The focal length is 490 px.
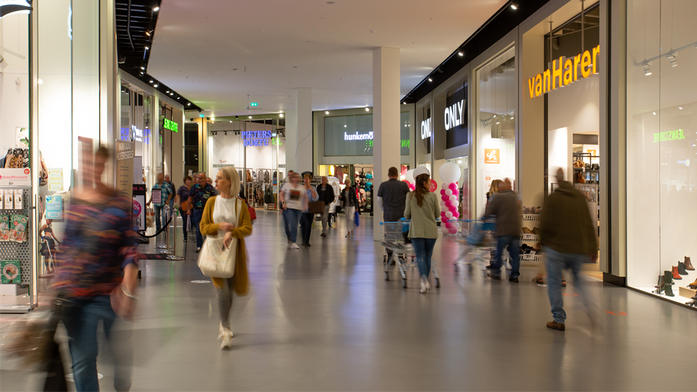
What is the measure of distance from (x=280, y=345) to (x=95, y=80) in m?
4.81

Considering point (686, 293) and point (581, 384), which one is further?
point (686, 293)

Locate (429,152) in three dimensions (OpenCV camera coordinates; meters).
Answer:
(3.34, -1.80, 20.16)

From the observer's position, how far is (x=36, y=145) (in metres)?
5.40

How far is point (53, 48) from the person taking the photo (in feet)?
26.0

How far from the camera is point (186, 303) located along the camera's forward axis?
5.61m

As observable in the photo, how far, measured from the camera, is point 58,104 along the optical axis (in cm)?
821

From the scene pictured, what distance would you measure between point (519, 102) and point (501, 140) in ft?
6.11

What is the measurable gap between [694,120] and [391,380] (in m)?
4.90

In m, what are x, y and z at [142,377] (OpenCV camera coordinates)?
(-1.44, 1.27, 3.45)

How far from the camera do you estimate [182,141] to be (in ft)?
80.5

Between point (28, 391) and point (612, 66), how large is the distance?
7.65m

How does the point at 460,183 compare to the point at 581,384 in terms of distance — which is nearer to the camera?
the point at 581,384

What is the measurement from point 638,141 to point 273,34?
8567mm

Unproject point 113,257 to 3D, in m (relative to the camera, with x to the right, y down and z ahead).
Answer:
(-1.19, 0.31, 2.49)

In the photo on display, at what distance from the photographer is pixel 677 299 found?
233 inches

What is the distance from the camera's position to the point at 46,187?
704 centimetres

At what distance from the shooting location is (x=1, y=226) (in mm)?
5422

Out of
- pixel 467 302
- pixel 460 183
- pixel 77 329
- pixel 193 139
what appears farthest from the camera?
pixel 193 139

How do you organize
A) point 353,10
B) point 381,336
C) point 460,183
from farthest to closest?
point 460,183 → point 353,10 → point 381,336

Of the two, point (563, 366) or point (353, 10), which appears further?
point (353, 10)

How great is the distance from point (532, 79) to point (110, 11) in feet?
25.7

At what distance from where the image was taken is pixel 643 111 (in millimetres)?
6551
